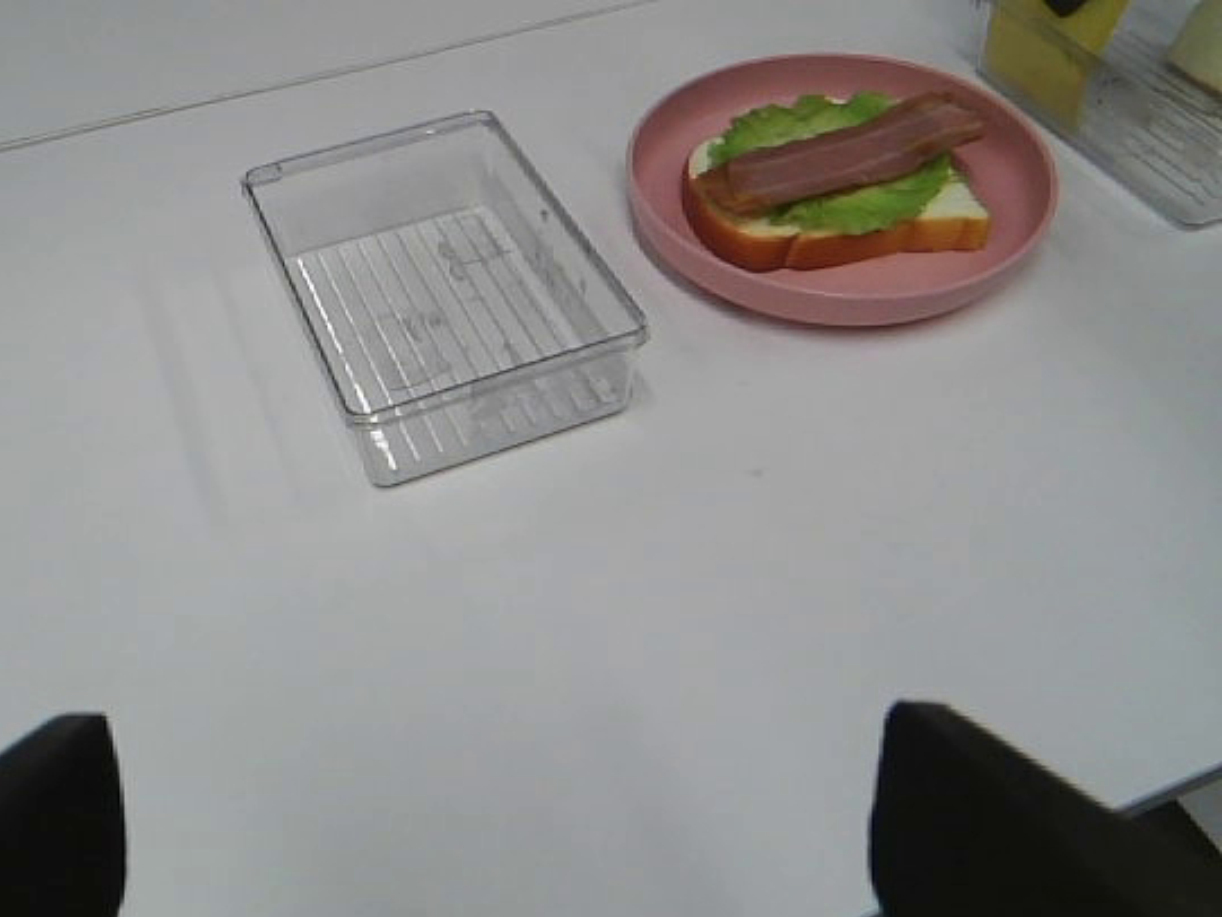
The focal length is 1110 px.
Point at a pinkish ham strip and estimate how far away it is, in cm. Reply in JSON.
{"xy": [873, 152], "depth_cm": 55.6}
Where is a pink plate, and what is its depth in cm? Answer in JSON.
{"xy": [1008, 163], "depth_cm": 57.0}
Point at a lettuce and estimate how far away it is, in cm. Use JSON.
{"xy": [868, 208], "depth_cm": 54.2}
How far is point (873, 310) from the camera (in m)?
0.510
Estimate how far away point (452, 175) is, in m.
0.587
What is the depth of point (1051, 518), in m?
0.450
